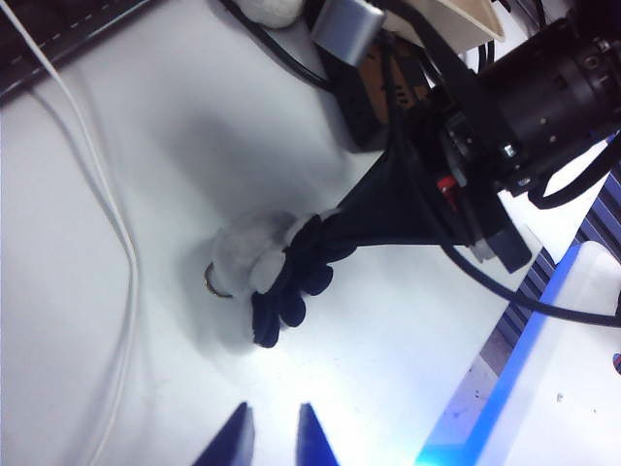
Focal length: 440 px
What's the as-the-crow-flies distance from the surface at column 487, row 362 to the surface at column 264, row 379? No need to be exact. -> 18 cm
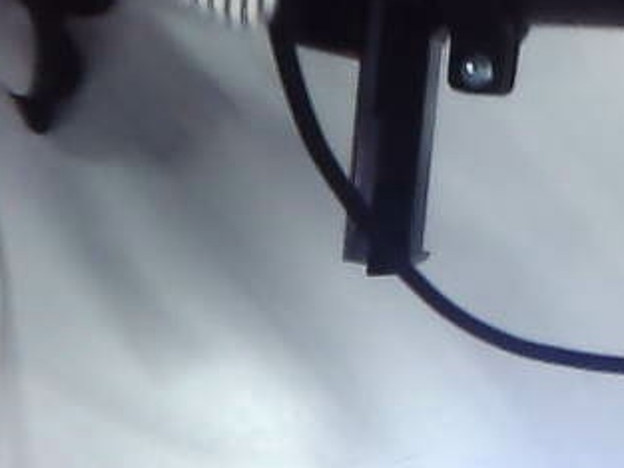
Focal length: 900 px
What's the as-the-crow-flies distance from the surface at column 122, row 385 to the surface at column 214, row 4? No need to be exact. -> 17 cm
